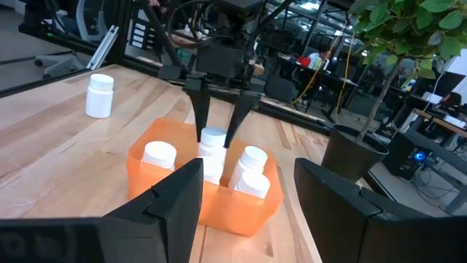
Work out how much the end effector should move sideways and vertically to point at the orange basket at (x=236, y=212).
Move the gripper 0.3 inches left and 5.1 inches down.
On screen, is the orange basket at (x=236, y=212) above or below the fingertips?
In the picture, the orange basket at (x=236, y=212) is below the fingertips.
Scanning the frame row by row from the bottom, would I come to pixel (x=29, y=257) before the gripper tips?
Yes.
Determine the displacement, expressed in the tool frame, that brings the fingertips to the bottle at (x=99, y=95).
In the end effector's own frame, reaching the bottle at (x=99, y=95) takes a move of 9.3 inches left, 1.1 inches down and 11.8 inches forward.
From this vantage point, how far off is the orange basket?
I'd say 10.9 inches.
